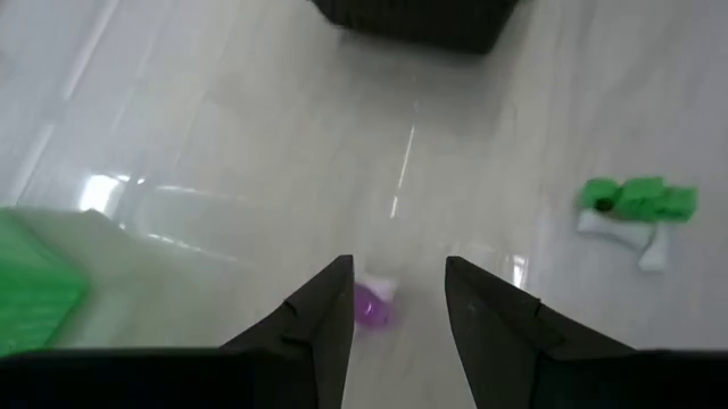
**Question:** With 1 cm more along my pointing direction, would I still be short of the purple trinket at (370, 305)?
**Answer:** Yes

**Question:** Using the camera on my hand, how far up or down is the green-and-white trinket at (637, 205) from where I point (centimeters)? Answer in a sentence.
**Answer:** The up/down offset of the green-and-white trinket at (637, 205) from the tool axis, in the gripper's frame, is 1.0 cm up.

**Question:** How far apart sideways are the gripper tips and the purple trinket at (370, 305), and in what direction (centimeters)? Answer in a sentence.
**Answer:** The left-right offset of the purple trinket at (370, 305) with respect to the end effector is 0.9 cm left.

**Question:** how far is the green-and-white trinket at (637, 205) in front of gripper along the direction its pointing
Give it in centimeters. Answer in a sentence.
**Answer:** Along the tool axis, the green-and-white trinket at (637, 205) sits beyond the tool tip by 3.2 cm.

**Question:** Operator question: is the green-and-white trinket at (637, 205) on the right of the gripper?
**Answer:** Yes

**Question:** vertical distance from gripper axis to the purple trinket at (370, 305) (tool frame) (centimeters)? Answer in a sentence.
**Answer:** To bring the jaws onto the purple trinket at (370, 305) vertically in the wrist view, the gripper should travel 3.4 cm down.

